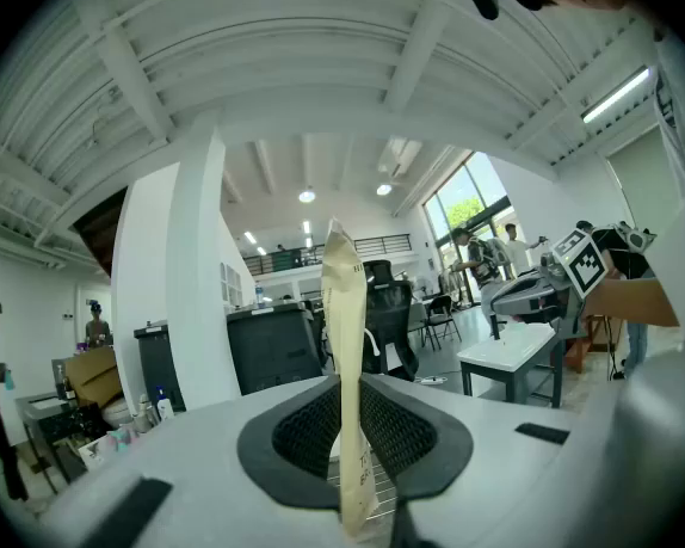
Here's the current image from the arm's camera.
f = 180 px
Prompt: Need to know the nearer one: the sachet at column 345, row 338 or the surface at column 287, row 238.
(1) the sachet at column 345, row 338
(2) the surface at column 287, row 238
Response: 1

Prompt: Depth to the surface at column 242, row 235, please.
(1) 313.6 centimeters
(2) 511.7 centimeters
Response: 2

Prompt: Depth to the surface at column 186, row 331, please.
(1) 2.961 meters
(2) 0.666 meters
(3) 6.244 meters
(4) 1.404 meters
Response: 2

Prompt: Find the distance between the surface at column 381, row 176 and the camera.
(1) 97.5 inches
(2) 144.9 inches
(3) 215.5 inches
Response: 3

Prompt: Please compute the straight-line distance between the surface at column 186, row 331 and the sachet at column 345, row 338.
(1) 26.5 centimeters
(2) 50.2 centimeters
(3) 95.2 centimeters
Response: 3

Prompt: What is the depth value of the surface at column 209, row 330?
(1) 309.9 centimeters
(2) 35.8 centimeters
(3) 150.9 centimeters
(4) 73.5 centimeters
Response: 4

